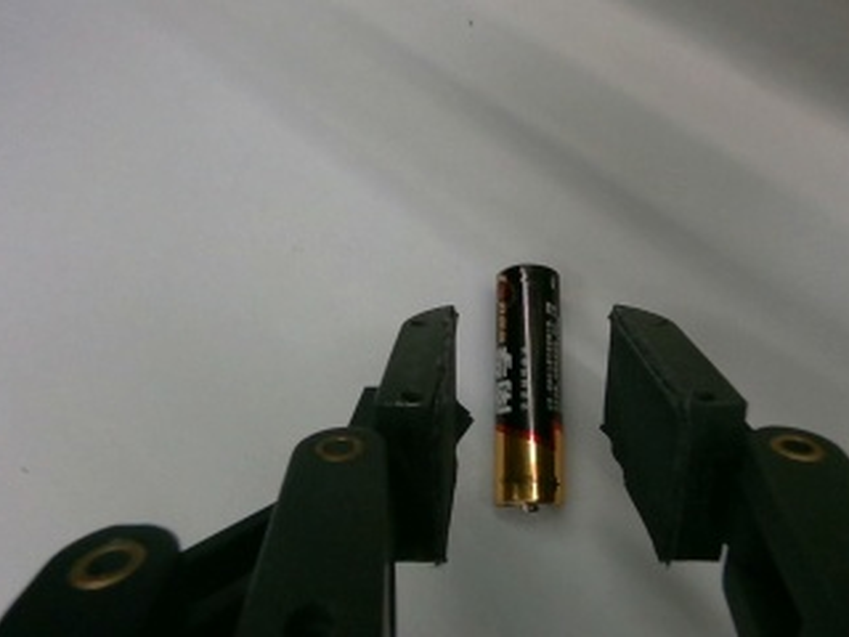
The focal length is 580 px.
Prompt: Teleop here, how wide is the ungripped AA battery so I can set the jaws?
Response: roughly 1.3 cm

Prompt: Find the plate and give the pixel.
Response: I'd need a view that shows the plate, and this one doesn't.

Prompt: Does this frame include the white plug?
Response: no

